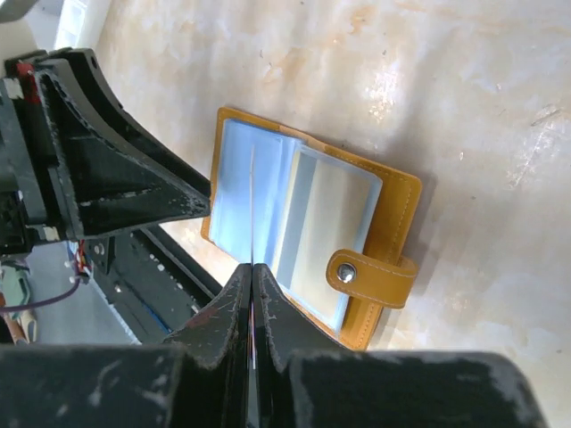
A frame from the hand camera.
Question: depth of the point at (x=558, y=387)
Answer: ~16.3 centimeters

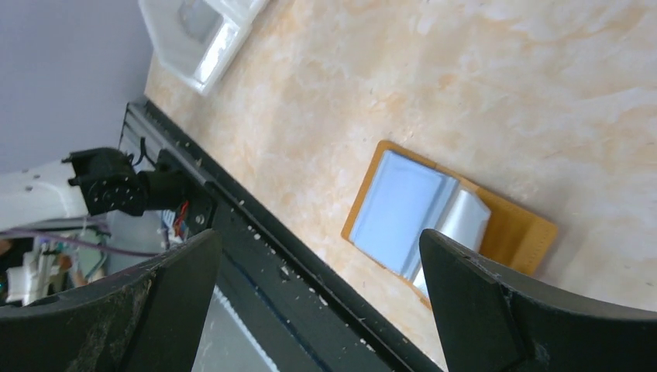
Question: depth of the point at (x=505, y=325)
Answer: ~7.8 centimeters

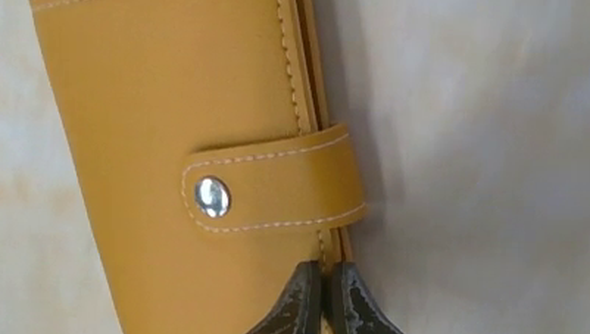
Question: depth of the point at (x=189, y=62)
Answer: ~14.9 centimeters

